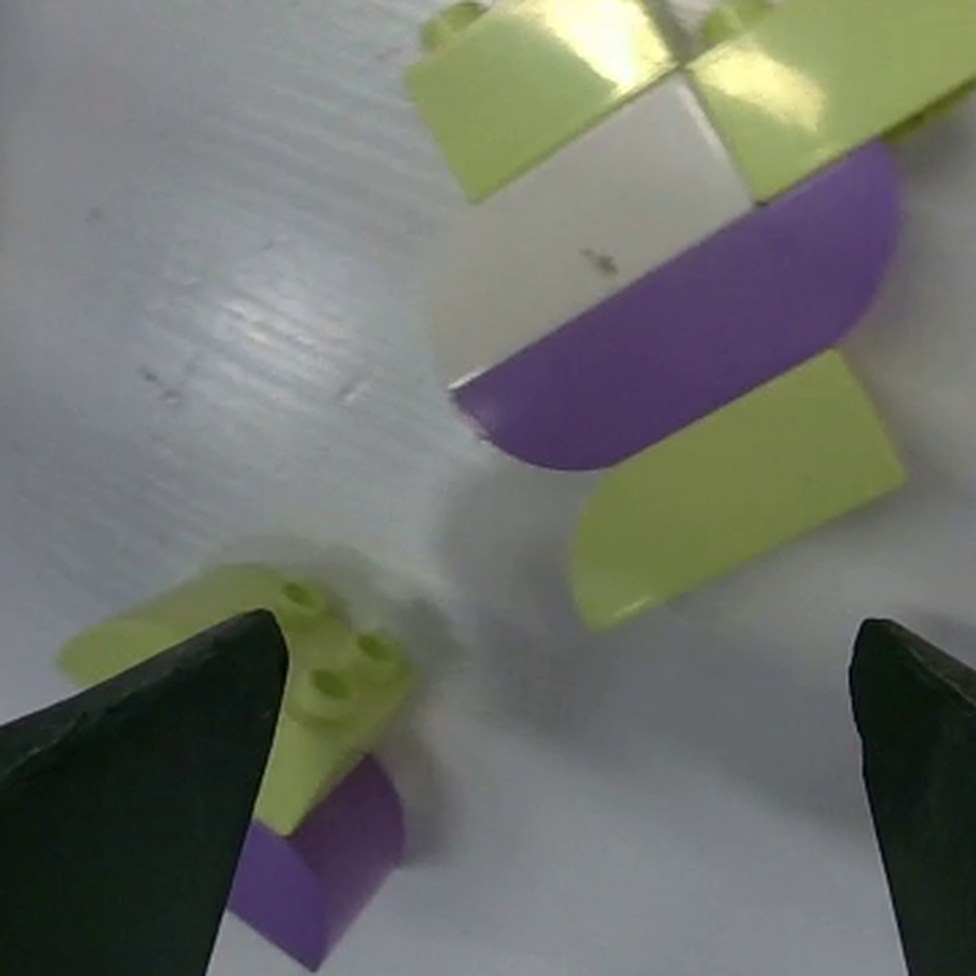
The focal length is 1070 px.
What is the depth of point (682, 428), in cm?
13.5
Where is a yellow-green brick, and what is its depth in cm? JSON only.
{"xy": [515, 77], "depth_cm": 12.9}
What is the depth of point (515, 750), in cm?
18.6
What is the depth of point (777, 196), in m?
0.12
